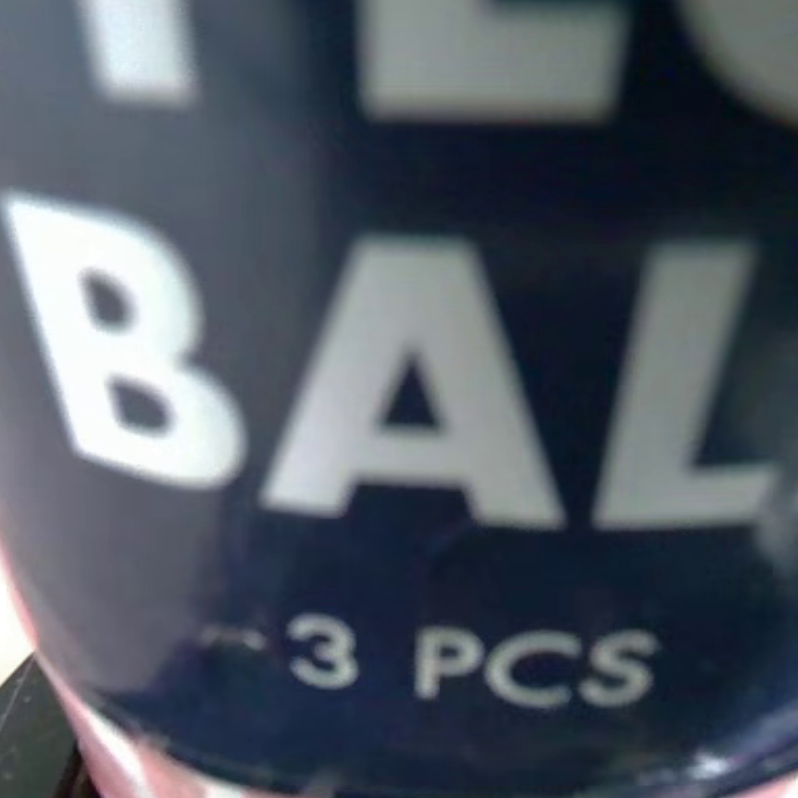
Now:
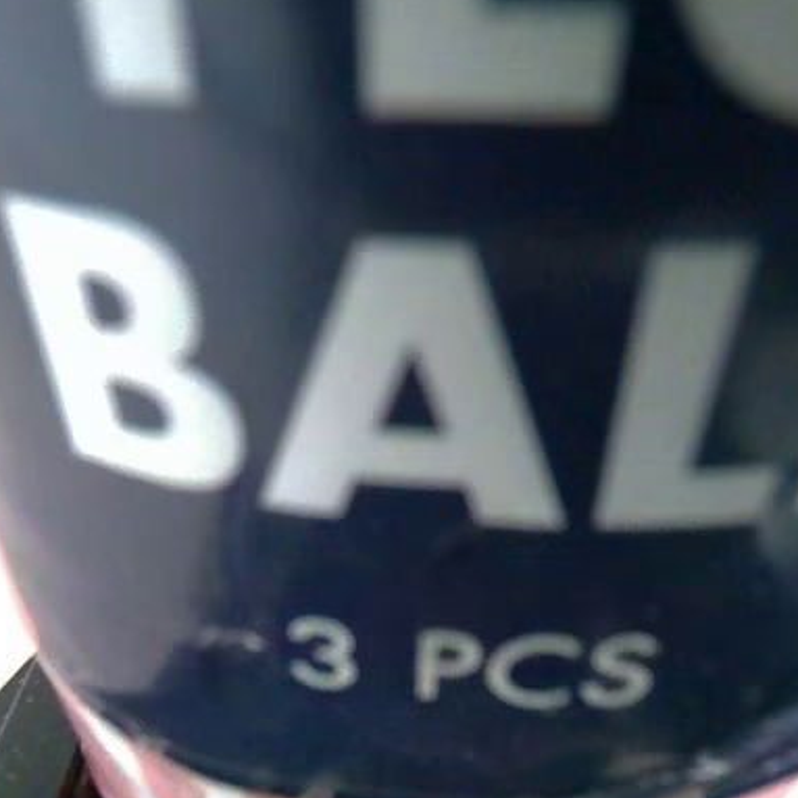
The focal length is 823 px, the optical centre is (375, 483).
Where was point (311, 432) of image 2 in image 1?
moved
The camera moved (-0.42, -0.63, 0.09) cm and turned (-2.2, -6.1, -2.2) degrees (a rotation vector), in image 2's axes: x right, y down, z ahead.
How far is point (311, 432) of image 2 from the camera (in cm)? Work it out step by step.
Same point in image 1: it moved, so can't triangulate
Depth ~ 4.2 cm
